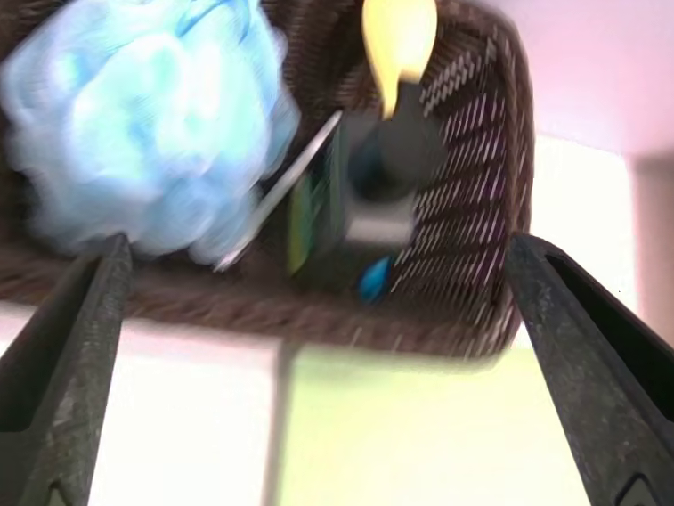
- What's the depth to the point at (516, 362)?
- I'd estimate 0.400 m.
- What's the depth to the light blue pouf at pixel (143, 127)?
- I'd estimate 0.228 m.
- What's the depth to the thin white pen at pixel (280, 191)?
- I'd estimate 0.343 m.
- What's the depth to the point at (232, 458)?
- I'd estimate 0.323 m.
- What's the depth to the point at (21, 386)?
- I'd estimate 0.077 m.
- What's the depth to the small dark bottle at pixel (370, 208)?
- I'd estimate 0.262 m.
